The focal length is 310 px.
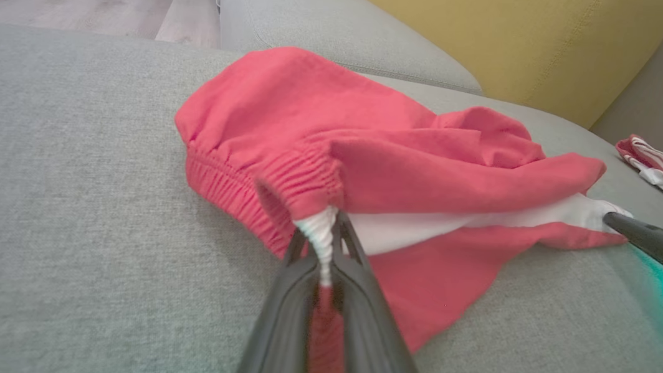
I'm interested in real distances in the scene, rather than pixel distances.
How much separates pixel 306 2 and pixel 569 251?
75.9cm

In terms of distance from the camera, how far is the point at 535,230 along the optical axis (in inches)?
7.44

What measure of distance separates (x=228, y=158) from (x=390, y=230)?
0.078m

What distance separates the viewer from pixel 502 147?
0.739ft

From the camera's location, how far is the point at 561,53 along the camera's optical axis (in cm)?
64.2

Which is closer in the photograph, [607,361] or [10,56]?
[607,361]

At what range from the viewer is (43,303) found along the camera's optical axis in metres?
0.100

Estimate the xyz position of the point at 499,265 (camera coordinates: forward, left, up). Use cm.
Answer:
(17.7, -9.7, -4.6)

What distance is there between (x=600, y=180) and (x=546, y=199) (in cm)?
21.1

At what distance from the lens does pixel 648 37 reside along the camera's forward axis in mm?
656

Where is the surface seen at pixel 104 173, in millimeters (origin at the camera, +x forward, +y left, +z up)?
(147, 113, 7)

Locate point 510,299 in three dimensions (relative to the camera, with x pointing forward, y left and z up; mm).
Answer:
(166, -98, -62)

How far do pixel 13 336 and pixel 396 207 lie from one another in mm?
146

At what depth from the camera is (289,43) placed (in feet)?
1.798

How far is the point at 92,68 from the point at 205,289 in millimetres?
207

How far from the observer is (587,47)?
0.633m

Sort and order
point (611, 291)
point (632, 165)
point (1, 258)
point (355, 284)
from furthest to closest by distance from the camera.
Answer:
1. point (632, 165)
2. point (611, 291)
3. point (1, 258)
4. point (355, 284)

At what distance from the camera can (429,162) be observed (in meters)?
0.134

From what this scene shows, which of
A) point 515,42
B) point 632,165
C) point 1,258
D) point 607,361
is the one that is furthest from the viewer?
point 515,42

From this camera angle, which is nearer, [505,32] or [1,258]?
[1,258]

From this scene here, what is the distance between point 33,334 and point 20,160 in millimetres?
92

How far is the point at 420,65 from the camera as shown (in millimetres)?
647

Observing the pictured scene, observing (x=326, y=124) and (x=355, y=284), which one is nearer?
(x=355, y=284)
